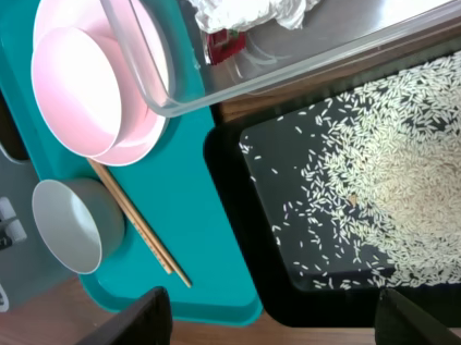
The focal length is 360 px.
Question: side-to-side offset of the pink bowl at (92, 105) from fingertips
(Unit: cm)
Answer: Left 19.7 centimeters

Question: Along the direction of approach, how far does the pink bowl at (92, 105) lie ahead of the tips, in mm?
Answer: 308 millimeters

